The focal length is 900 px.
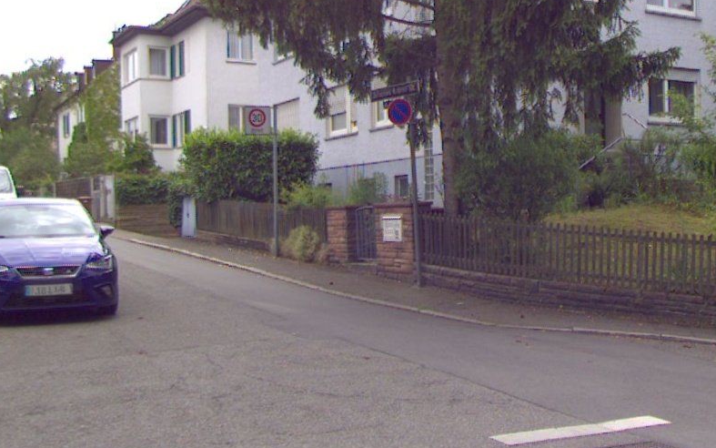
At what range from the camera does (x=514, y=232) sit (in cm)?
1379

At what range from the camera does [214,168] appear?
75.7 feet

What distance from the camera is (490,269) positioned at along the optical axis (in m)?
13.5

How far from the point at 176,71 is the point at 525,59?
29.4m

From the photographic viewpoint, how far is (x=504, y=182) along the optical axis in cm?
1357

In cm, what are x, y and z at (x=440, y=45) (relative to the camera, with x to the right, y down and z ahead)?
(130, -263, 1375)

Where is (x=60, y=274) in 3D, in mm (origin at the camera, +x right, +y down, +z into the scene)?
(-3544, 580, 10971)

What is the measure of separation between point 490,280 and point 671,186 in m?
6.37

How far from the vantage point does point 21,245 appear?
36.0 ft

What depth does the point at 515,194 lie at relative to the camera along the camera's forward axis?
13759 mm

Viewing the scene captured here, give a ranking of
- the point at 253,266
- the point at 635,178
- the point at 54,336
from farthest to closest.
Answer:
1. the point at 635,178
2. the point at 253,266
3. the point at 54,336

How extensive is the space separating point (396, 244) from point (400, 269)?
1.49 feet

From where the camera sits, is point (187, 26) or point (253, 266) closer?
point (253, 266)

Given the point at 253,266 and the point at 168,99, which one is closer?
the point at 253,266

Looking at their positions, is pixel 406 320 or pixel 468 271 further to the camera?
pixel 468 271

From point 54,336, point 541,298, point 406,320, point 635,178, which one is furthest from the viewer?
point 635,178

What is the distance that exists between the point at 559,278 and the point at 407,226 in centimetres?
303

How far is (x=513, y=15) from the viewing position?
11.4m

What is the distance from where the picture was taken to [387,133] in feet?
76.0

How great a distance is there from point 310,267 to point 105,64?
43252 mm

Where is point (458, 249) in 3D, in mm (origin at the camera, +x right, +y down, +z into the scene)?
(1641, 386, 14474)

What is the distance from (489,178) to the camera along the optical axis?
13.7 m

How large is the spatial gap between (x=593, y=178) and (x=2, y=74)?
2189 inches
